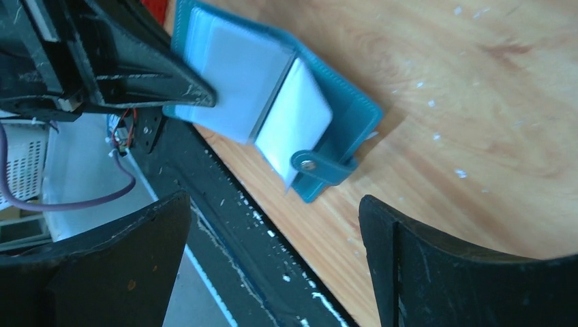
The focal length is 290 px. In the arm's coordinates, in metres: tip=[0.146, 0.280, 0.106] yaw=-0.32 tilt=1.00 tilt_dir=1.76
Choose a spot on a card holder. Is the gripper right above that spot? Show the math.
Card holder: at (315, 163)
Going straight down, the gripper lands at: (333, 184)
Error right in the picture ~ -0.005 m
Error up in the picture ~ 0.014 m
Picture right, in the arm's axes = (cos(yaw), sin(yaw)) = (cos(-0.32), sin(-0.32)) = (0.949, -0.315)
Picture up, in the arm's axes = (-sin(yaw), cos(yaw)) = (0.315, 0.949)
Move = error right * picture right + error up * picture up = -0.005 * (0.949, -0.315) + 0.014 * (0.315, 0.949) = (0.000, 0.015) m
New position = tip + move = (0.146, 0.280) + (0.000, 0.015) = (0.146, 0.295) m
Distance to move = sqrt(0.000**2 + 0.015**2) = 0.015 m
Lined up (within 0.02 m)? 0.015 < 0.02, so yes
